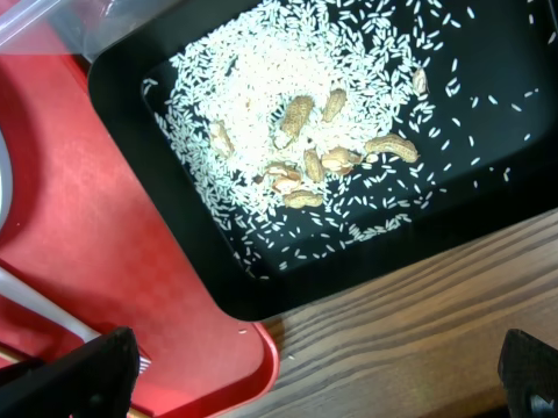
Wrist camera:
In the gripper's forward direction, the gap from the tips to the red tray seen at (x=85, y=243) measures 17.6 cm.
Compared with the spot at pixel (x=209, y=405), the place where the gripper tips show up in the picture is higher.
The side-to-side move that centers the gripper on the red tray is 17.9 cm to the left.
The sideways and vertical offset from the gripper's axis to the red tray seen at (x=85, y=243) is 17.9 cm to the left and 7.2 cm down.
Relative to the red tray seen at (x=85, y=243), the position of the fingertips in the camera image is lower.
